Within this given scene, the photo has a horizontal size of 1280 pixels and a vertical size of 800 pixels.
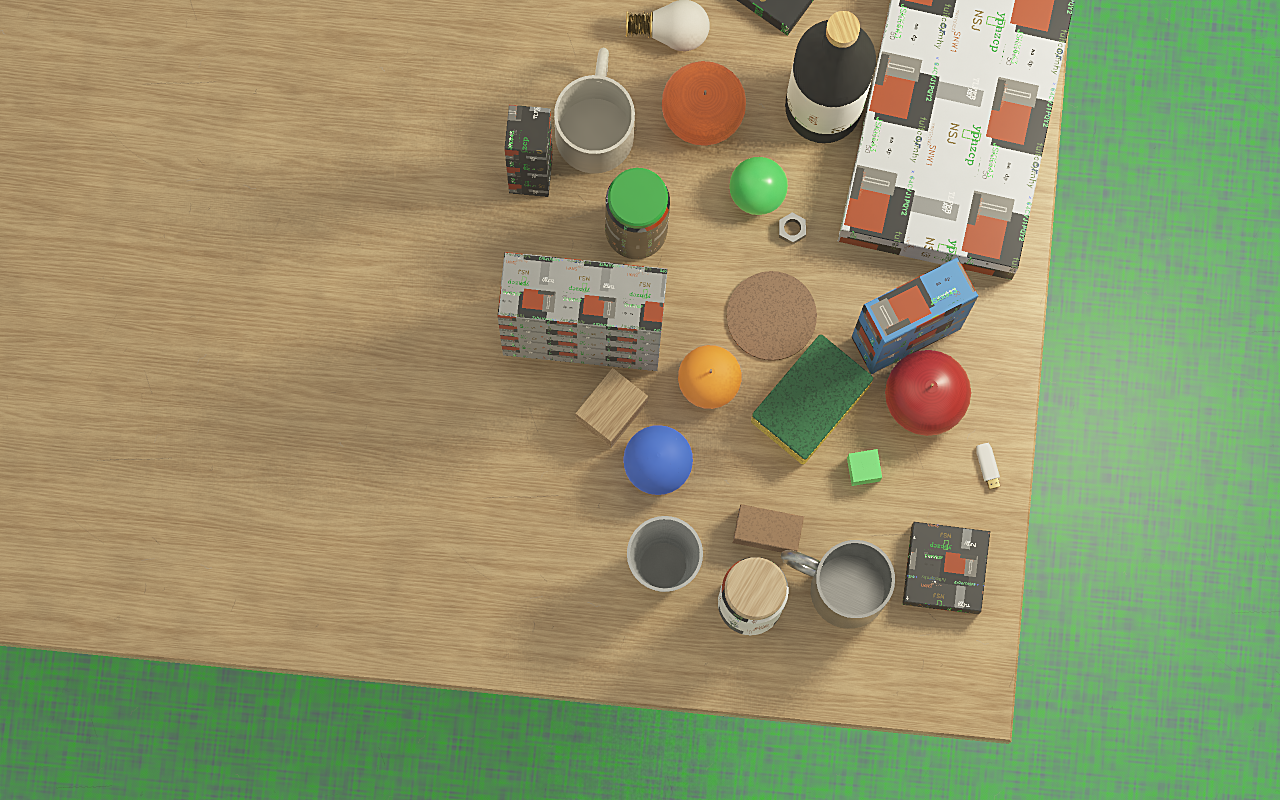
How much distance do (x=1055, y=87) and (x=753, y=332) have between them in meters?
0.377

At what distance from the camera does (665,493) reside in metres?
3.627

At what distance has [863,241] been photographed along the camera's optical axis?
144.76 inches

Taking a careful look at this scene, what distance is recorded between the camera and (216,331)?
368.3 cm

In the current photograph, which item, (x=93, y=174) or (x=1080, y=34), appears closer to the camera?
(x=93, y=174)

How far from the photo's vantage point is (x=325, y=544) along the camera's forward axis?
11.977 feet

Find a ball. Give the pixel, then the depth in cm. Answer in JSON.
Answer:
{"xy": [758, 185], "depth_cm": 365.5}

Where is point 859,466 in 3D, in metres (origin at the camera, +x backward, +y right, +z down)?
(-3.640, 0.211, 0.064)

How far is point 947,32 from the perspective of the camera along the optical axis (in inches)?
144.84

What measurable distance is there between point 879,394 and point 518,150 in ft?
1.456

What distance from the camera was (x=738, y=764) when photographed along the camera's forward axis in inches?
176.38

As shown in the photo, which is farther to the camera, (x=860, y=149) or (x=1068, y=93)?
(x=1068, y=93)

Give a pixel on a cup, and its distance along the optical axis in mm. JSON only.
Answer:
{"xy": [664, 553], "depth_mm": 3649}

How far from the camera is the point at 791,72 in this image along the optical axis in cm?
360.7

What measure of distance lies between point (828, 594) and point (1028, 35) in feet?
1.892

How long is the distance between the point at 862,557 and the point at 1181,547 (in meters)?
0.980

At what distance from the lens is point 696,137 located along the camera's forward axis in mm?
3665

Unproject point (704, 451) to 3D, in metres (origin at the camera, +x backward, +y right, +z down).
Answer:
(-3.669, 0.062, 0.050)
